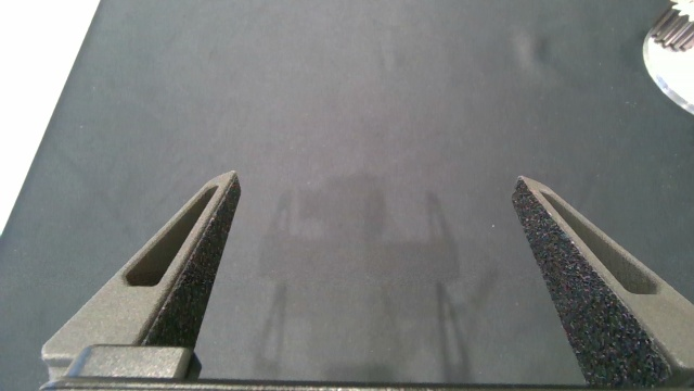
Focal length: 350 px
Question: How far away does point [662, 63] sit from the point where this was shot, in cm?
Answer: 30.7 centimeters.

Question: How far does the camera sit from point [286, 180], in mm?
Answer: 271 millimeters.

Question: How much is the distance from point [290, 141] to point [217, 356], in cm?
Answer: 16.3 centimeters.

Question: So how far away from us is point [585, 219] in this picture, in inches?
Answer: 3.9 inches.

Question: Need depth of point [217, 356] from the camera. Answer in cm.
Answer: 22.0 centimeters.

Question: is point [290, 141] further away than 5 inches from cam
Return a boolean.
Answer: True

